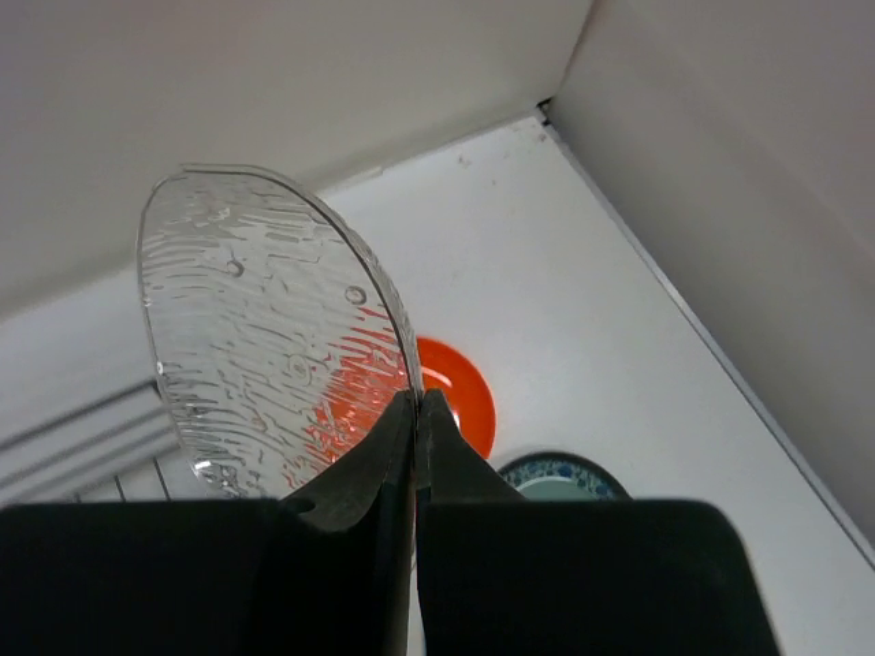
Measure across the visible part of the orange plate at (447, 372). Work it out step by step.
Physical size ≈ 10.7 cm
Opposite edges: (420, 338), (494, 433)
Apparent size = √((494 − 420)² + (433 − 338)²) = 120 px
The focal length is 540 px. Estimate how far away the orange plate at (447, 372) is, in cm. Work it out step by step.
Distance = focal length × physical size / apparent size = 540 × 10.7 / 120 = 48.1 cm
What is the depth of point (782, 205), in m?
0.46
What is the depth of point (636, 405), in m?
0.51
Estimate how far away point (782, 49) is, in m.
0.41
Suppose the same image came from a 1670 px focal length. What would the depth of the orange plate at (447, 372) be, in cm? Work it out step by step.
Distance = focal length × physical size / apparent size = 1670 × 10.7 / 120 = 148.9 cm
